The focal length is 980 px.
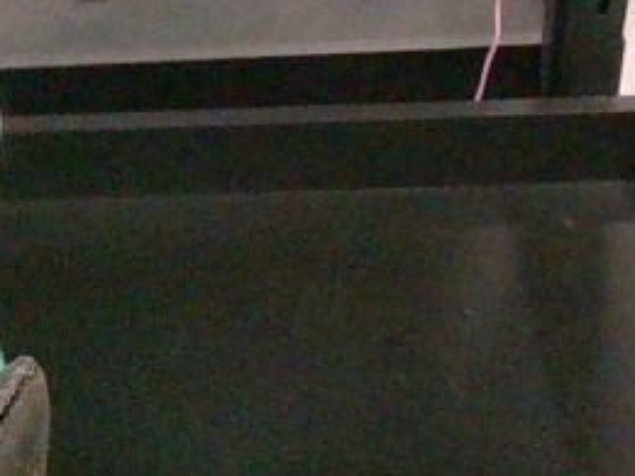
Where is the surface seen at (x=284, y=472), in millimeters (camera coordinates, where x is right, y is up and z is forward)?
(-19, -141, 596)

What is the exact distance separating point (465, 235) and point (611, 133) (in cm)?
15.4

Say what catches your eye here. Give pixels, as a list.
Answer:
- tray floor (321, 320)

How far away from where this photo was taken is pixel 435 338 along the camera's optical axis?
0.688 meters

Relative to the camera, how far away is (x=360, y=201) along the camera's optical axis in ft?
2.705

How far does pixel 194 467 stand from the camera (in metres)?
0.601

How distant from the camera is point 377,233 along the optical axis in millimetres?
790

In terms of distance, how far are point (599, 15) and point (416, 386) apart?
351mm

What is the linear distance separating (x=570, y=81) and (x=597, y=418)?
0.328 metres

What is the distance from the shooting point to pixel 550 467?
0.587m

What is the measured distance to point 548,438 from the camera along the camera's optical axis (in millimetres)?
609

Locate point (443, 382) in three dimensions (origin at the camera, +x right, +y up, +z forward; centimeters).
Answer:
(8.5, -9.6, 65.4)

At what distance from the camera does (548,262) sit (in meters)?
0.749

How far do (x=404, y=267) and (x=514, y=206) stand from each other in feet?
0.400

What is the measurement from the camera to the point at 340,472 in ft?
1.948
